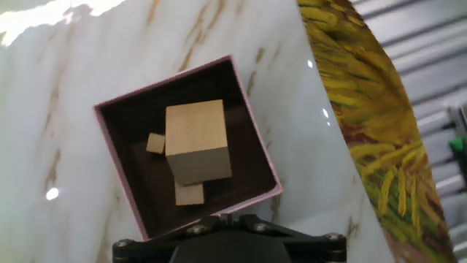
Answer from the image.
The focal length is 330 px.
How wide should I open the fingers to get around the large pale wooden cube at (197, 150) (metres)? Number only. 0.058
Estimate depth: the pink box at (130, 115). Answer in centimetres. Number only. 38.5
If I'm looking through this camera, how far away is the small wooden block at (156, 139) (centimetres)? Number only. 36.8
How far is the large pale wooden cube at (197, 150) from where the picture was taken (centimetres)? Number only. 30.8
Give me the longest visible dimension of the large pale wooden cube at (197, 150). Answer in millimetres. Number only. 82
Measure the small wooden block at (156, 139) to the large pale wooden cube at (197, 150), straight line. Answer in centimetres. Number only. 8.0
